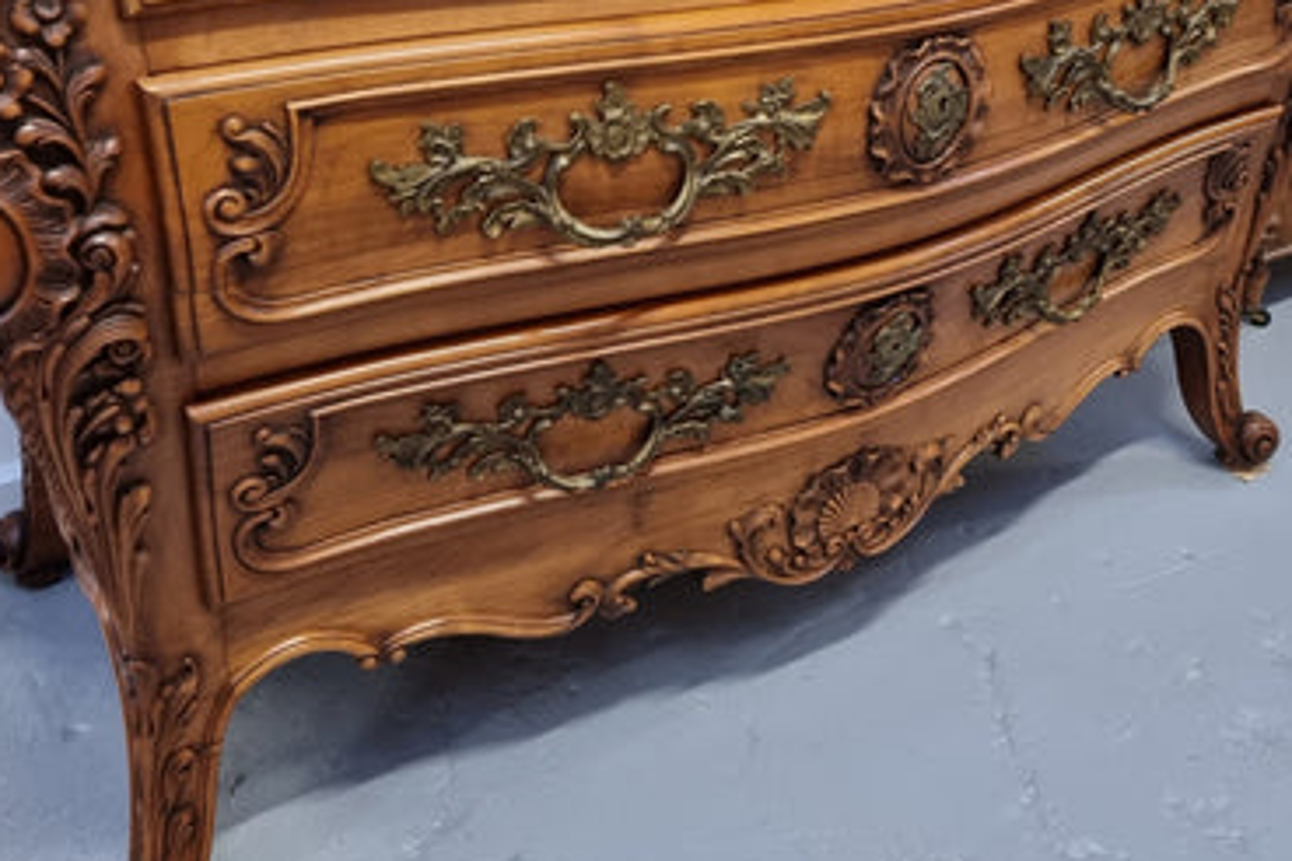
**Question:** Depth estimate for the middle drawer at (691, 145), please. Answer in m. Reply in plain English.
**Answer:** I'd estimate 1.42m.

